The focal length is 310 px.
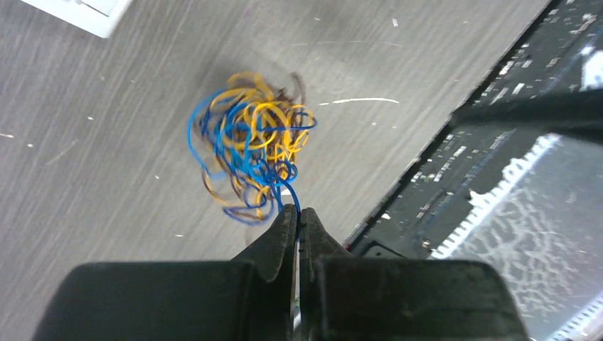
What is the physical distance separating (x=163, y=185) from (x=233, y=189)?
0.218ft

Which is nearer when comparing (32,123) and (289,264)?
(289,264)

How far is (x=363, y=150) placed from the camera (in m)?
0.323

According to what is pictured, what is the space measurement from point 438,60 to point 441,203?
16.8 centimetres

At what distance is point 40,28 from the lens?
227mm

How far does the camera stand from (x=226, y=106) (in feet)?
0.900

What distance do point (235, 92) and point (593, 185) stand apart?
1.561ft

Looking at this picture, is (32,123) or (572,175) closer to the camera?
(32,123)

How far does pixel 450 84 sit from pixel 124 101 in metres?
0.307

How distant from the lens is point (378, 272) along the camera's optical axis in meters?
0.034

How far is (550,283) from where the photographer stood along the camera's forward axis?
47.9 centimetres

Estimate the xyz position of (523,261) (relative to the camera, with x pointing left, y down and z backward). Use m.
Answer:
(-0.325, 0.130, -0.444)

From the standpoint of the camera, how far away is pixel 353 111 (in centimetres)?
30.3

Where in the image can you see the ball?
(249, 153)

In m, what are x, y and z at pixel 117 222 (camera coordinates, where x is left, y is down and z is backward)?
(0.182, 0.050, -0.303)

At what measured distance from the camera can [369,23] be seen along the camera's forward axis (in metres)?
0.271

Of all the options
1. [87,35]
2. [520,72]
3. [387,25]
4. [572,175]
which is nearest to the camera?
[87,35]

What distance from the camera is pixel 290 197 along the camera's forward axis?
32.9cm
